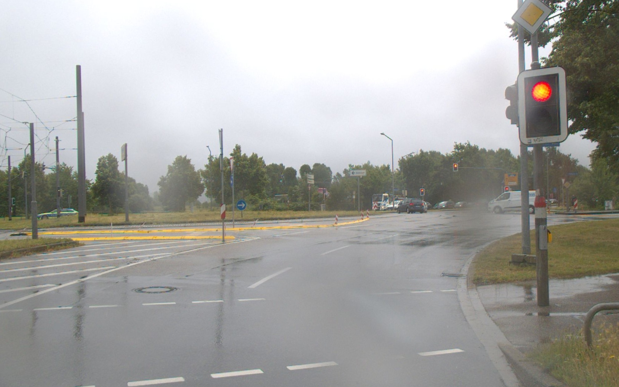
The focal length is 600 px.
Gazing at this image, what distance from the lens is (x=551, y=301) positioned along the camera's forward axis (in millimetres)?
8370

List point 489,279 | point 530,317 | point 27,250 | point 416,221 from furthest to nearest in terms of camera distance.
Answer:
point 416,221 > point 27,250 > point 489,279 > point 530,317

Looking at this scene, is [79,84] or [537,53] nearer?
[537,53]

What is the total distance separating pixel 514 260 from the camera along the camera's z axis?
494 inches

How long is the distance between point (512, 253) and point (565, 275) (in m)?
3.73

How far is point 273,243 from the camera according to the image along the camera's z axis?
20001mm

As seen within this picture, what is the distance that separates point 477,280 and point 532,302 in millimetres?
2369

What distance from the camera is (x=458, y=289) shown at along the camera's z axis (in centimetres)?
1031

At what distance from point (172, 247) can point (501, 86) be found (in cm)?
1213

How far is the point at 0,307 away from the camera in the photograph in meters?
8.40

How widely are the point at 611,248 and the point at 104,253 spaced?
543 inches

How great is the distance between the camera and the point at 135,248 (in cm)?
1782

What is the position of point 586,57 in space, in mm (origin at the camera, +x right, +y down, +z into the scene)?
(7246, -3384, 15563)

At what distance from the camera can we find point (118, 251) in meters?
17.1

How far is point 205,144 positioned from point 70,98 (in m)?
17.6

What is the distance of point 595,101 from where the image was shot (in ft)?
50.6

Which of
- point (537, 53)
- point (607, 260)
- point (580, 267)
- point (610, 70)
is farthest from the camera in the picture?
point (610, 70)

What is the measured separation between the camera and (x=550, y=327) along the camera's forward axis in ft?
23.1

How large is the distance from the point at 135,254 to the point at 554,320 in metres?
11.6

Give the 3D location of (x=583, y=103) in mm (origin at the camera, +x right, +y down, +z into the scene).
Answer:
(7030, -2206, 15293)

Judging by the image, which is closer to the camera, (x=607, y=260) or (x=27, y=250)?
(x=607, y=260)

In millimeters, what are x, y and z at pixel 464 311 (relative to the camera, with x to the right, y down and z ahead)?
(2191, 1586, 8419)

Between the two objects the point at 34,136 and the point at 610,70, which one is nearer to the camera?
the point at 610,70
